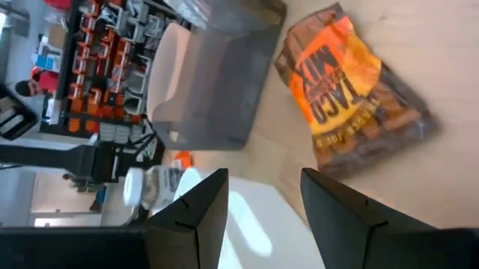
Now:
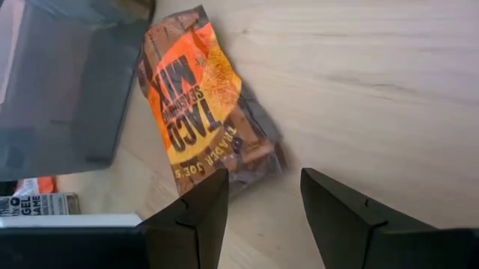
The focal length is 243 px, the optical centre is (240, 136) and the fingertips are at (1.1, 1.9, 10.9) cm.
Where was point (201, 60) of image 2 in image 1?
[342, 47]
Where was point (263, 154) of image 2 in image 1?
[408, 122]
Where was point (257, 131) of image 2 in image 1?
[401, 101]
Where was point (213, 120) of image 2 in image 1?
[356, 95]
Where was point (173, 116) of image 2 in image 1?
[316, 95]
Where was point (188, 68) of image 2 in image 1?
[330, 54]
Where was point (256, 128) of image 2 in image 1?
[399, 99]
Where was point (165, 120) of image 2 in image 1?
[309, 99]
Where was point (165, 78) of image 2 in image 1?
[308, 65]
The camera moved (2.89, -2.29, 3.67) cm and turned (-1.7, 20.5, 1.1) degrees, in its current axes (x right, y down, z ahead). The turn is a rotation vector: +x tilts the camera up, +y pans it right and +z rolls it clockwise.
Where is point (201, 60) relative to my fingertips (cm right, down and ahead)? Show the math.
Same point in image 1: (342, 47)
Lens distortion: small
With the camera's turn undone = (342, 47) rotated by (1.7, -20.5, -1.1) degrees = (249, 45)
Disparity in x = 249 - 201 = 48 px
Pixels from centre = 249 - 240 = 9 px
Depth = (focal length * move right - pixels from centre * move ahead) / disparity = (243 * 2.89 - 9 * 3.67) / 48 = (702.27 - 33.03) / 48 = 669.24 / 48 = 13.9 cm
Right of the camera = (x - centre x) * depth / focal length = (201 - 240) * 13.9 / 243 = -2.2 cm
Down from the camera = (y - centre y) * depth / focal length = (60 - 136) * 13.9 / 243 = -4.3 cm
Offset = (right, down, depth) - fingertips = (-2.2, -4.3, 13.9) - (1.1, 1.9, 10.9) = (-3.3, -6.2, 3.0) cm
Between the fingers? no
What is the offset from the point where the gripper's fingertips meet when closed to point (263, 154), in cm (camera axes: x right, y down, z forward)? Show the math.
Same point in image 1: (408, 122)
Lens distortion: small
With the camera's turn undone = (408, 122) rotated by (1.7, -20.5, -1.1) degrees = (301, 115)
Disparity in y = 115 - 154 = -39 px
Pixels from centre = 115 - 136 = -21 px
Depth = (focal length * move down - pixels from centre * move ahead) / disparity = (243 * (-2.29) - (-21) * 3.67) / (-39) = (-556.47 - (-77.07)) / (-39) = -479.4 / (-39) = 12.3 cm
Right of the camera = (x - centre x) * depth / focal length = (263 - 240) * 12.3 / 243 = 1.2 cm
Down from the camera = (y - centre y) * depth / focal length = (154 - 136) * 12.3 / 243 = 0.9 cm
Offset = (right, down, depth) - fingertips = (1.2, 0.9, 12.3) - (1.1, 1.9, 10.9) = (0.1, -1.0, 1.4) cm
Between the fingers? no
